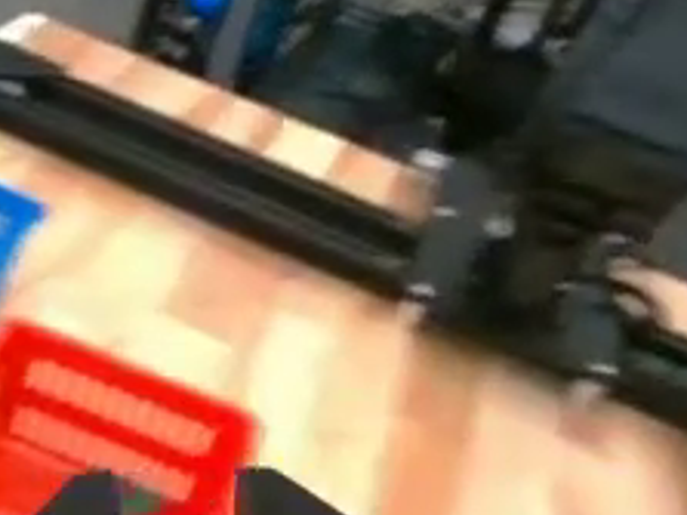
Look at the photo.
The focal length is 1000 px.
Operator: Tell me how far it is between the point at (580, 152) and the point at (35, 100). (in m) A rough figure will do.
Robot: 0.33 metres
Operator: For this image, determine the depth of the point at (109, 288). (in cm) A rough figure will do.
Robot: 53 centimetres
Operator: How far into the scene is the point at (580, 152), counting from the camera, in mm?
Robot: 552 millimetres
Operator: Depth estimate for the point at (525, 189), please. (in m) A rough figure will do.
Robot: 0.60 metres
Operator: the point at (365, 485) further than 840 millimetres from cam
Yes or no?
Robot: no
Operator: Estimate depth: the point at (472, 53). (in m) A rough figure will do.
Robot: 2.60 metres
